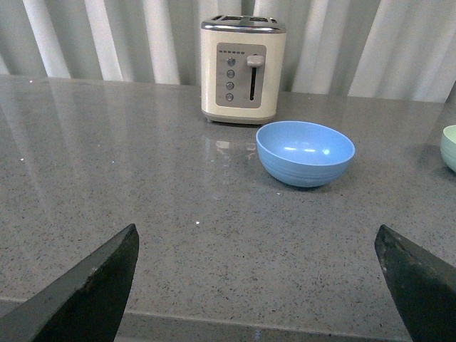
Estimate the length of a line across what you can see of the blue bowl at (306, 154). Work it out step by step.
Actual size ≈ 11.6 cm
Edges: (257, 147), (349, 162)
Apparent size = √((349 - 257)² + (162 - 147)²) = 93 px
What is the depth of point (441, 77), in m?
0.745
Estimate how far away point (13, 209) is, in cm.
33.9
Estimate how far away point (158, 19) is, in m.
0.732
